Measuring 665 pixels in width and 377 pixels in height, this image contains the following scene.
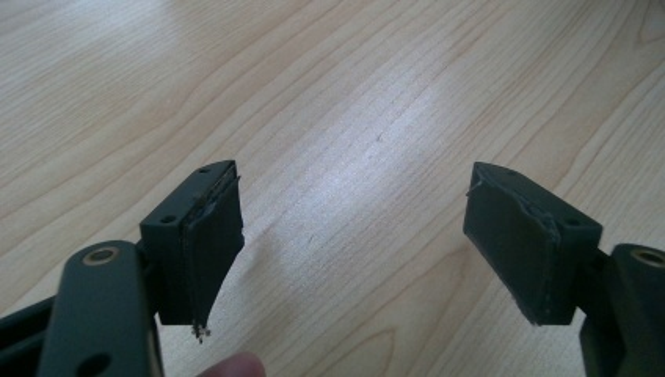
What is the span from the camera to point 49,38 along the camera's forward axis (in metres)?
0.16

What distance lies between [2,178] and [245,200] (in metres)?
0.10

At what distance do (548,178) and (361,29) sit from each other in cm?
10.7

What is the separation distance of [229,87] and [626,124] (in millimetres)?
174

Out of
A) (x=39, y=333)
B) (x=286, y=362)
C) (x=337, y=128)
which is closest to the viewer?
(x=39, y=333)

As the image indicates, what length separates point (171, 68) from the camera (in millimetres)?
154

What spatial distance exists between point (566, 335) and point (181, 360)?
0.13 metres

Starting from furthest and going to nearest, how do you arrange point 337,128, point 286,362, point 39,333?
point 337,128 > point 286,362 > point 39,333

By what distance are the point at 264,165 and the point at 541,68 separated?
0.442 ft

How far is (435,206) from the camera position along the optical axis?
0.13 metres

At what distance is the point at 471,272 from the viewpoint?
0.12m

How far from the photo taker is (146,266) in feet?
0.24

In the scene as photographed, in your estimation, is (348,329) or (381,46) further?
(381,46)

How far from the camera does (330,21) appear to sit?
0.17 m

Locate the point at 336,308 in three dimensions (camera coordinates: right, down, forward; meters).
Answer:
(0.001, 0.042, 0.118)

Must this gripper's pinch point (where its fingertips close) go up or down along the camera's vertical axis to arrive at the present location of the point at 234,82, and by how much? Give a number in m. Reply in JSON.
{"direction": "up", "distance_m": 0.043}

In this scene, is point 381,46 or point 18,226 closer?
point 18,226

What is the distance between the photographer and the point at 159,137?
0.463 ft

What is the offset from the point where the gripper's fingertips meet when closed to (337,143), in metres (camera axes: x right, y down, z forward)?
(-0.003, -0.014, 0.034)

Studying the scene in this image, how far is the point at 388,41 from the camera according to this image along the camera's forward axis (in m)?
0.16

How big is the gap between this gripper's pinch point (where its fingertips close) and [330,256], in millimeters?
35

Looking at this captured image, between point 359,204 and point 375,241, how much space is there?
1.5 cm

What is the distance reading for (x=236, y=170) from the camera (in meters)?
0.10

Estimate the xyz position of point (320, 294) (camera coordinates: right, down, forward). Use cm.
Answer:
(-0.4, 3.7, 12.0)

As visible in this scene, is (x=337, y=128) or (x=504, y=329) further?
(x=337, y=128)

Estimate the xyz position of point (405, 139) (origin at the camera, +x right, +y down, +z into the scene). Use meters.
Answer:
(0.030, -0.021, 0.143)

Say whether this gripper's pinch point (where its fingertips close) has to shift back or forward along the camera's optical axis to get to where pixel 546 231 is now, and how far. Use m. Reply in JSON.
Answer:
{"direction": "back", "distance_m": 0.037}
